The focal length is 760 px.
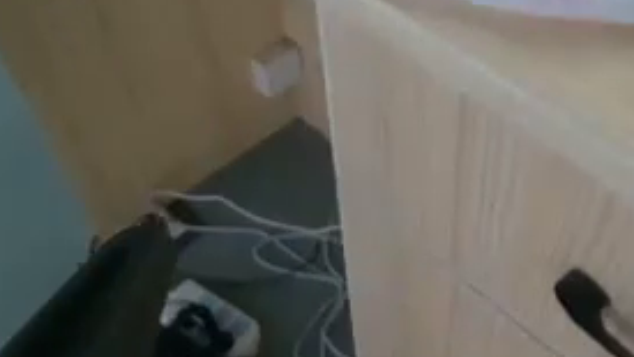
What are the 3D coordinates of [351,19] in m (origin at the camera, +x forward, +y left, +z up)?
(0.332, -0.016, 0.066)

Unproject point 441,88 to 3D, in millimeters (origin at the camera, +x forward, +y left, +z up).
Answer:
(310, -51, 36)

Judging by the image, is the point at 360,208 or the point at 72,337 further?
the point at 360,208

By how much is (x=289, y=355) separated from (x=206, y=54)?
54.8cm

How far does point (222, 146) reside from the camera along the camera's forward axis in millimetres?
1558

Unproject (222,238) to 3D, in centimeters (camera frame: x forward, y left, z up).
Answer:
(148.2, 17.3, -11.7)

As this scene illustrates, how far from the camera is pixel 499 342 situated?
0.405 meters

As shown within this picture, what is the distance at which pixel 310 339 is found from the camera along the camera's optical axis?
1.317 m

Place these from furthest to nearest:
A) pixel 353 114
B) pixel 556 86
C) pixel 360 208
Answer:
pixel 360 208, pixel 353 114, pixel 556 86

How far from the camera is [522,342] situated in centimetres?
38.2

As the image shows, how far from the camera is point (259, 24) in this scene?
57.00 inches

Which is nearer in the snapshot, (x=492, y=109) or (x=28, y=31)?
(x=492, y=109)

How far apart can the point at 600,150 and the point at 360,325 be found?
34.7 centimetres

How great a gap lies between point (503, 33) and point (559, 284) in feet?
0.345

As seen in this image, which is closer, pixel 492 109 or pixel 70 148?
pixel 492 109

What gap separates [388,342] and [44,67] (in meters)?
0.861

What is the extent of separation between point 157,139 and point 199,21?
22.7cm

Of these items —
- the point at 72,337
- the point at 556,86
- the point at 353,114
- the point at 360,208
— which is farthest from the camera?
the point at 360,208

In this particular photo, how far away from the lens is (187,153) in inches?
59.29

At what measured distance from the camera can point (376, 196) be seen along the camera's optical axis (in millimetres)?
417

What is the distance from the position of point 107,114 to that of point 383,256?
98.0 cm

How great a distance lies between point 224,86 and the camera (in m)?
1.477

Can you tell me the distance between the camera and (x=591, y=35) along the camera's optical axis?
0.948ft
